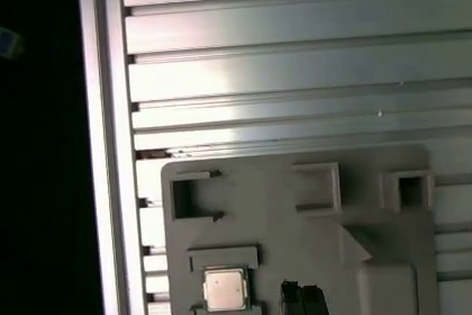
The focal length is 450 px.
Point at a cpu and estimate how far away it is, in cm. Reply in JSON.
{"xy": [224, 287], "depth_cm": 35.0}
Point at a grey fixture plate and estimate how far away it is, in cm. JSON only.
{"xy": [296, 223], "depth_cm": 36.1}
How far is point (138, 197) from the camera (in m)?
0.371
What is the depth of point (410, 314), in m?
0.222
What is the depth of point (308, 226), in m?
0.361
